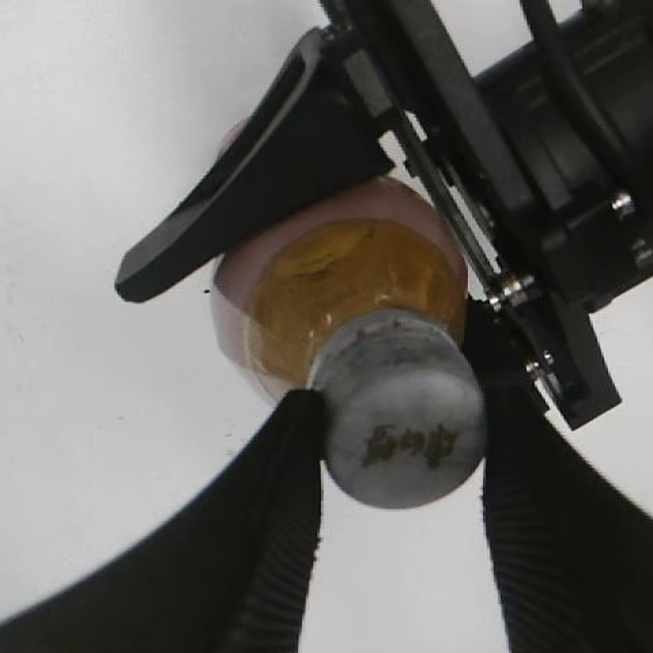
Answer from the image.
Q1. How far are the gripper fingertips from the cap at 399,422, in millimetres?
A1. 14 millimetres

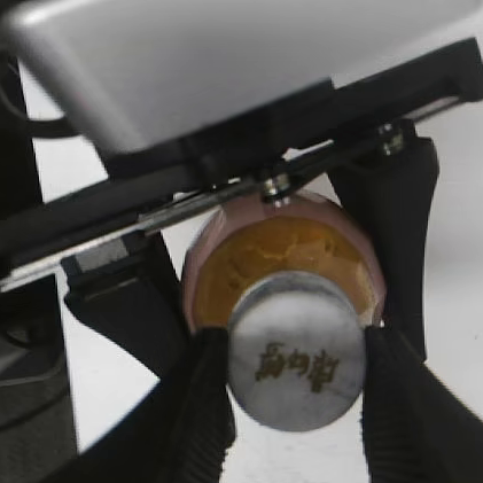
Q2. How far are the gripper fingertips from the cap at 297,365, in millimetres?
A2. 13 millimetres

